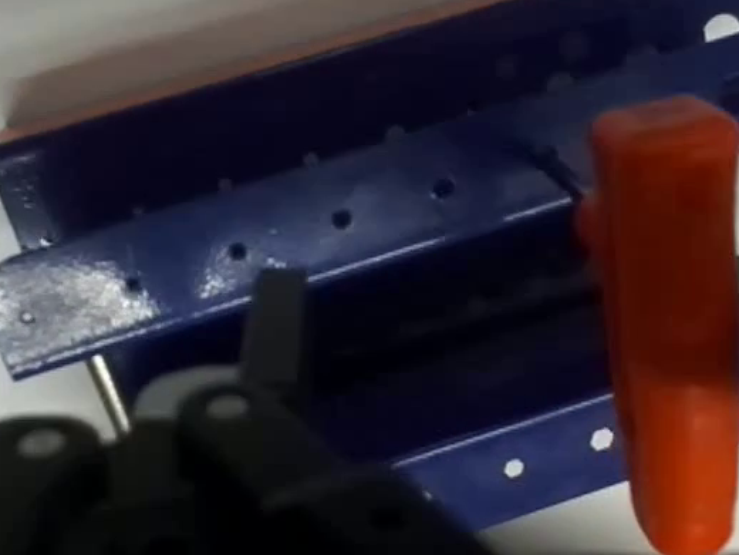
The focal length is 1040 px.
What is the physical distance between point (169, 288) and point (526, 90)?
0.102m

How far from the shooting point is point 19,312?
223 mm

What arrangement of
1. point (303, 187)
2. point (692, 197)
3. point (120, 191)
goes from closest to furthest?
point (692, 197), point (303, 187), point (120, 191)

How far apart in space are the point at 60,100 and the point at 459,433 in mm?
141

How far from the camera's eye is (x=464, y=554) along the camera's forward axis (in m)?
0.086

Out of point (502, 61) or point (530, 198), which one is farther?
point (502, 61)

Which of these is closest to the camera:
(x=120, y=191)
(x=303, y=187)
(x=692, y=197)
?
(x=692, y=197)

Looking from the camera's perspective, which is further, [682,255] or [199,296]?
[199,296]

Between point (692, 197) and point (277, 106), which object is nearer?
point (692, 197)

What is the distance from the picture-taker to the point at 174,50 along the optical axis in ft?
0.941

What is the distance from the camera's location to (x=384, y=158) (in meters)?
0.224

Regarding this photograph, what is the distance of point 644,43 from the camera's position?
0.852 feet

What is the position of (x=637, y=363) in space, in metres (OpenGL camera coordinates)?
(0.043, -0.014, -0.166)

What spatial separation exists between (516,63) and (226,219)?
0.283ft

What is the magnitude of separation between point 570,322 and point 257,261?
0.305 feet

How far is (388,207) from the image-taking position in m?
0.226

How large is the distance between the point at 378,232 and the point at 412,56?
0.054 metres

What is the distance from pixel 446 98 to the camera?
0.259m

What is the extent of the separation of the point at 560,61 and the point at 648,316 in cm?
11.5

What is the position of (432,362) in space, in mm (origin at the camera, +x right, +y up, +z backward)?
(17, -22, -274)

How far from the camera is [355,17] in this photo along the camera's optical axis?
0.954 feet

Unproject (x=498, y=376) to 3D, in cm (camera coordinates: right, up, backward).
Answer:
(3.3, -2.5, -26.4)

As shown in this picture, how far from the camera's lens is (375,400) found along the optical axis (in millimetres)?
267
